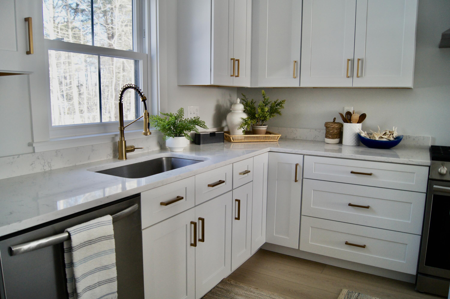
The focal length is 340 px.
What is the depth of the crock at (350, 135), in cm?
287.6
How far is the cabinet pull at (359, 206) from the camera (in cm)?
240.6
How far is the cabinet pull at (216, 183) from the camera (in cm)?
201.3
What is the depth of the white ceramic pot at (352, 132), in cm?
287.6
